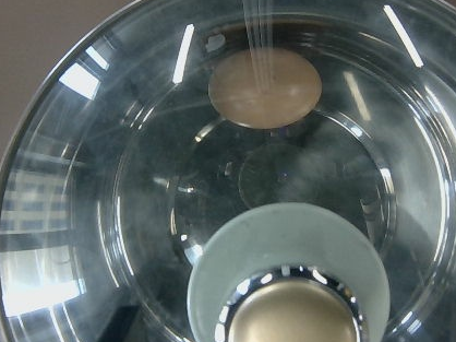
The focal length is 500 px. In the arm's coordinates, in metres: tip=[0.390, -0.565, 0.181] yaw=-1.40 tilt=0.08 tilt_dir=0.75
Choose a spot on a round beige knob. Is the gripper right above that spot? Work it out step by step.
Round beige knob: at (292, 332)
Going straight down, the gripper lands at: (293, 314)
Gap right in the image ≈ 0.000 m
Gap up in the image ≈ 0.002 m
Image right, in the arm's axes = (cos(yaw), sin(yaw)) = (cos(-1.40), sin(-1.40)) = (0.170, -0.985)
Image up, in the arm's axes = (-sin(yaw), cos(yaw)) = (0.985, 0.170)
Move = gap right * image right + gap up * image up = 0.000 * (0.170, -0.985) + 0.002 * (0.985, 0.170) = (0.002, 0.000) m
Target = tip + move = (0.390, -0.565) + (0.002, 0.000) = (0.392, -0.565) m
Distance to move = sqrt(0.002^2 + 0.000^2) = 0.002 m
Lined up (within 0.02 m)? 0.002 < 0.02, so yes
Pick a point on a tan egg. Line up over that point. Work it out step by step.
Tan egg: at (264, 89)
Going straight down, the gripper lands at: (293, 314)
Gap right in the image ≈ -0.011 m
Gap up in the image ≈ 0.077 m
Image right, in the arm's axes = (cos(yaw), sin(yaw)) = (cos(-1.40), sin(-1.40)) = (0.170, -0.985)
Image up, in the arm's axes = (-sin(yaw), cos(yaw)) = (0.985, 0.170)
Move = gap right * image right + gap up * image up = -0.011 * (0.170, -0.985) + 0.077 * (0.985, 0.170) = (0.074, 0.024) m
Target = tip + move = (0.390, -0.565) + (0.074, 0.024) = (0.464, -0.541) m
Distance to move = sqrt(0.074^2 + 0.024^2) = 0.078 m
Already lined up (within 0.02 m)? 0.078 >= 0.02, so no
